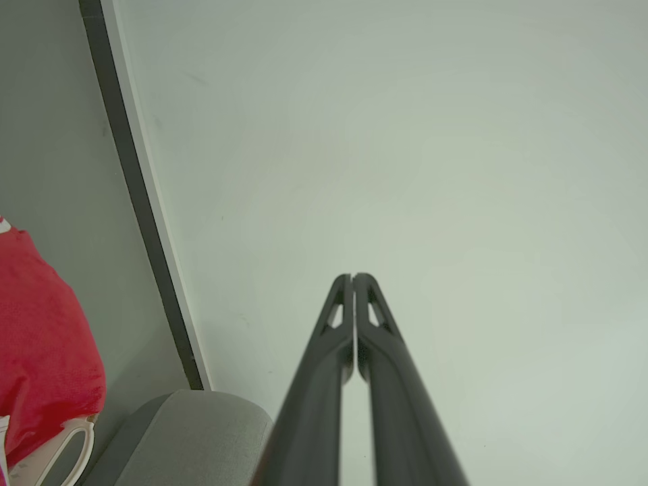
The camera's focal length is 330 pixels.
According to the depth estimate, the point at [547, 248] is 27.9 inches from the camera.
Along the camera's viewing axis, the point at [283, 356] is 36.6 inches out.
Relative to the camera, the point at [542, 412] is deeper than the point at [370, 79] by 12.7 inches.
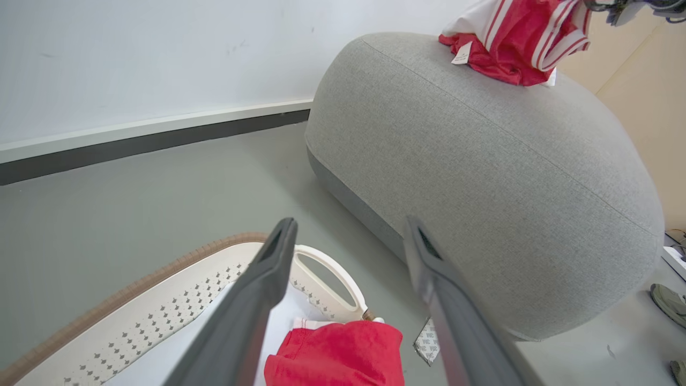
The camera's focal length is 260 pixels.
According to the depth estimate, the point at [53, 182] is 16.4 inches from the camera.
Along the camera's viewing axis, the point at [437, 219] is 15.5 inches out.
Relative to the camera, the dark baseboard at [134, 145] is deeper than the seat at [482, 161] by 6.4 inches.
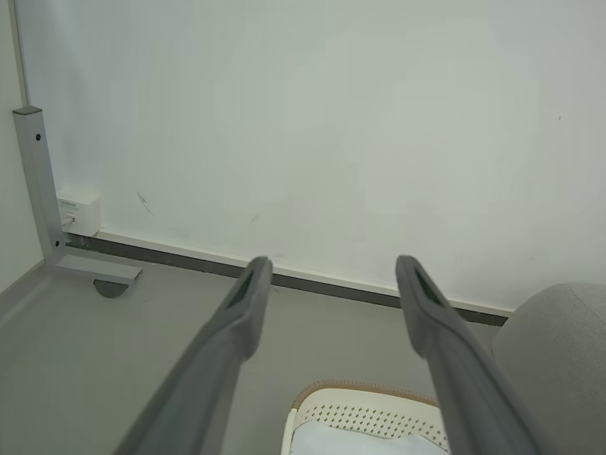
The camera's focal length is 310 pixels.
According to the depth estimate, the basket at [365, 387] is 18.7 inches from the camera.
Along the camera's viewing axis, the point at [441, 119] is 25.5 inches out.
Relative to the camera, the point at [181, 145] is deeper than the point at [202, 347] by 24.8 inches.
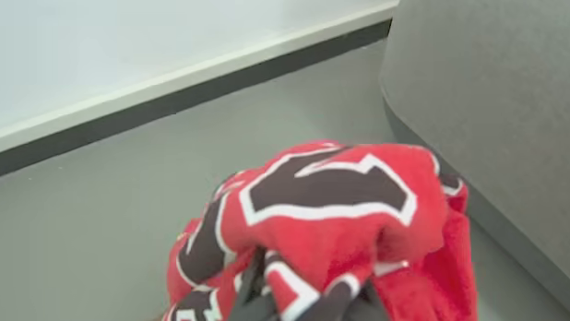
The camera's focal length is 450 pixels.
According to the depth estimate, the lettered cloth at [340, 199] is 3.4 inches from the camera.
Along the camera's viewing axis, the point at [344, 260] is 3.1 inches out.
